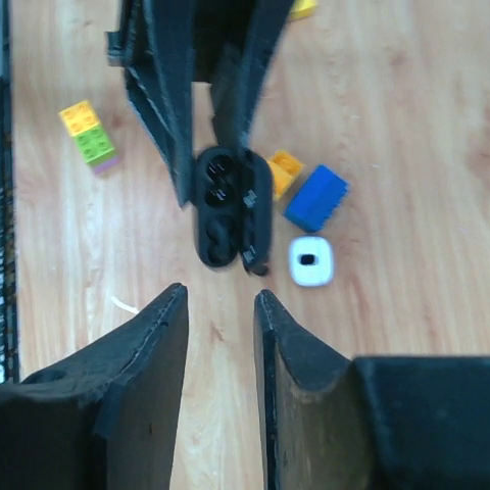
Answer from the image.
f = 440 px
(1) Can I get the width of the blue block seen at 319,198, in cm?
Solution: about 4.3 centimeters
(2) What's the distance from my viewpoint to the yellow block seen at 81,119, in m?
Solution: about 0.457 meters
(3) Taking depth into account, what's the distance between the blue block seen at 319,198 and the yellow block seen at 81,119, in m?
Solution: about 0.264 meters
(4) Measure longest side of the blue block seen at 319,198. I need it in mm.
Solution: about 70 millimeters
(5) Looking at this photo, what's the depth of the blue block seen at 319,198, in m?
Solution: about 0.471 meters
